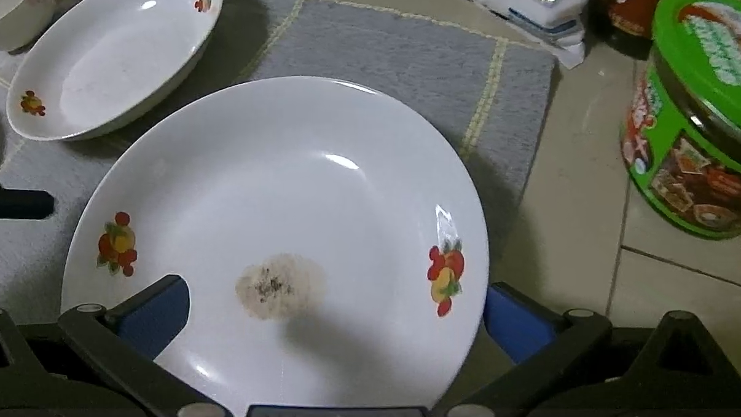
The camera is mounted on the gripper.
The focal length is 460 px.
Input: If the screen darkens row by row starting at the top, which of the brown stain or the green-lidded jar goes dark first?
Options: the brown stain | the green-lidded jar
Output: the green-lidded jar
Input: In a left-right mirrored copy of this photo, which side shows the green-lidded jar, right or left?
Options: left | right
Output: left
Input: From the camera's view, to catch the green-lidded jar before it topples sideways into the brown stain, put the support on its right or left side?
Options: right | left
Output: left
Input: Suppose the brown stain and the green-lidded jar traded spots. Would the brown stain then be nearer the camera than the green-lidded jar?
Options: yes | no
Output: yes
